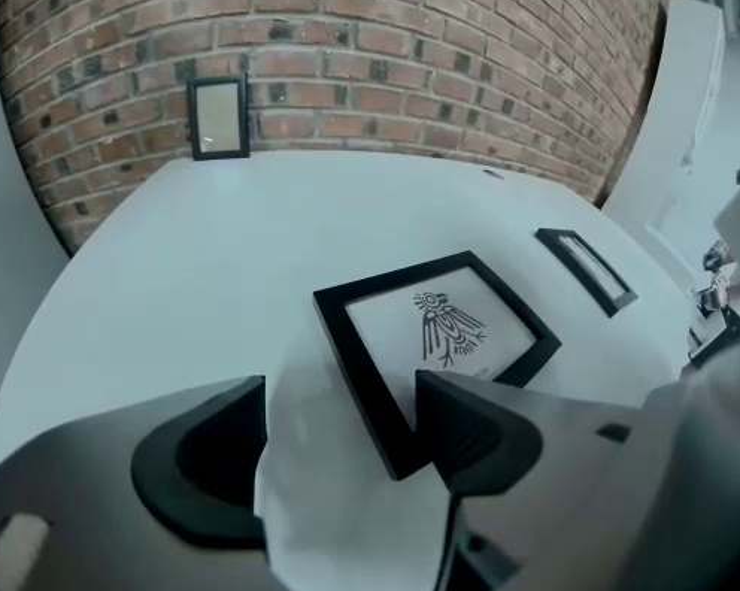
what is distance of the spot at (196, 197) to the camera 227 millimeters
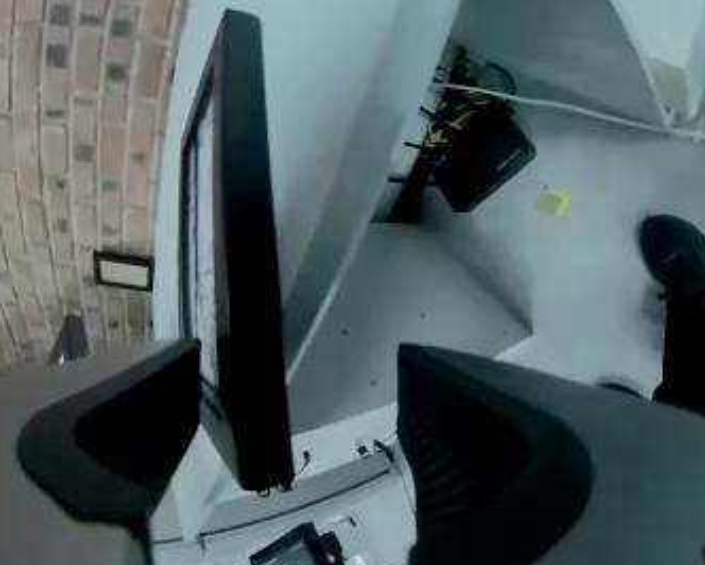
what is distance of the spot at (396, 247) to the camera 835 millimeters
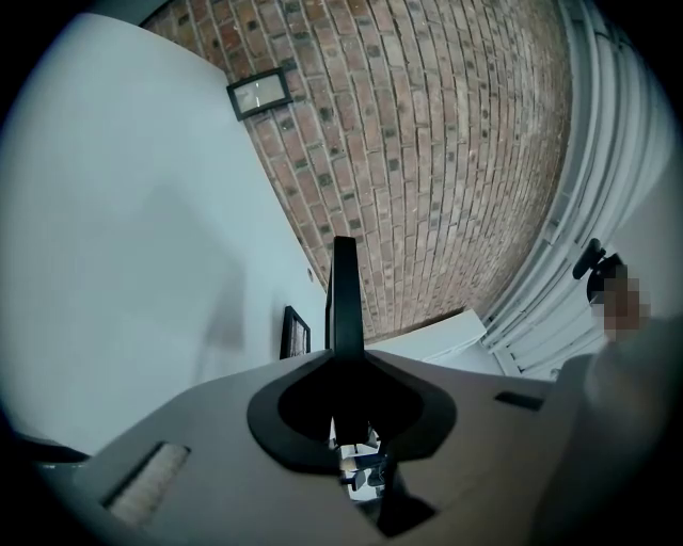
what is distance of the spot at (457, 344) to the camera 1167 millimeters
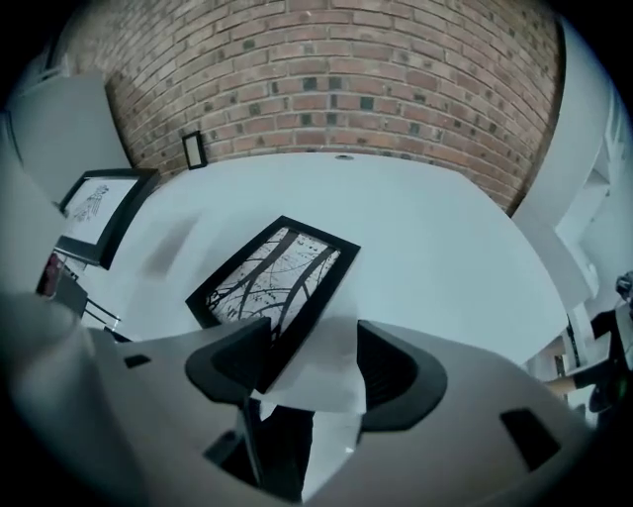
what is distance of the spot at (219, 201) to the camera 274 millimeters
